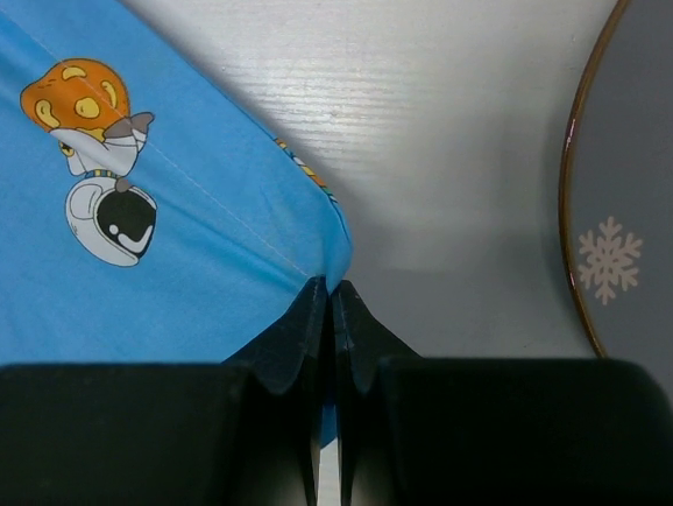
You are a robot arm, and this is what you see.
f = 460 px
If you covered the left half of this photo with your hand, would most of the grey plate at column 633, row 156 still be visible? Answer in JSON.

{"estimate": "yes"}

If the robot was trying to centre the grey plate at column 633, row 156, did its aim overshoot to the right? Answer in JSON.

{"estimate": "no"}

